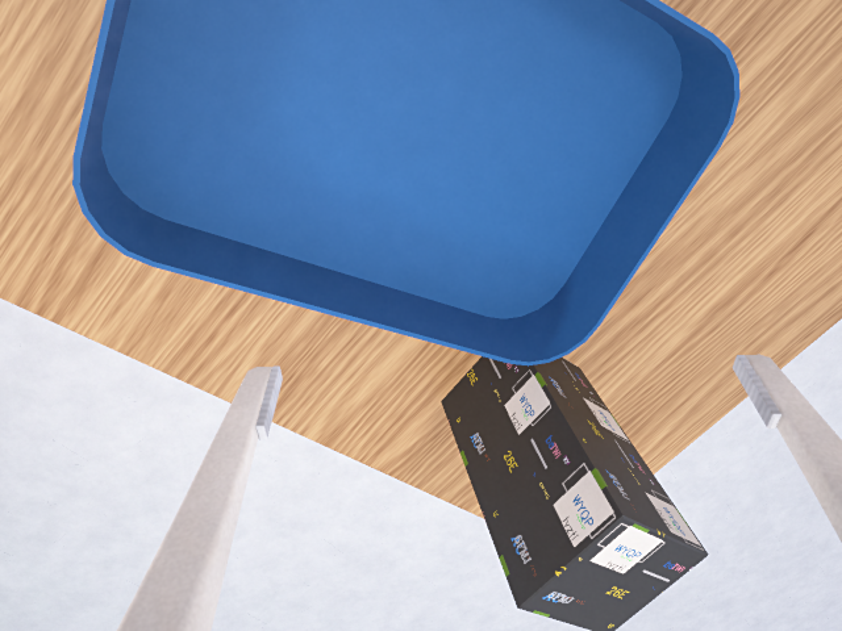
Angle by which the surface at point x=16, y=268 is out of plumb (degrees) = 90
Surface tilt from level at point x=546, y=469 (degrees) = 90
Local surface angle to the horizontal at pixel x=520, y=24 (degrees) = 0
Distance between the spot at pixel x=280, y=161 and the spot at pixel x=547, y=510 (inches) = 7.6
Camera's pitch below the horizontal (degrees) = 55
